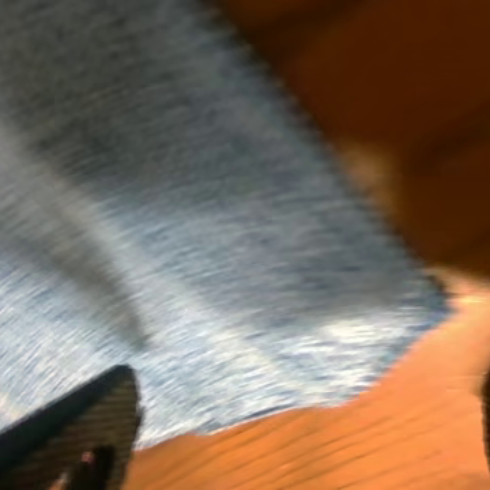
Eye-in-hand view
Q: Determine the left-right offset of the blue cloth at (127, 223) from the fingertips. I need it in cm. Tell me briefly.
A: It's 3.5 cm left.
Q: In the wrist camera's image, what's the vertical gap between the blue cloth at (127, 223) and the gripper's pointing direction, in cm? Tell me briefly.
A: Jog 4.0 cm up.
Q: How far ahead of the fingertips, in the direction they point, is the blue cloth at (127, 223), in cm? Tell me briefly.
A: Around 0.5 cm forward.
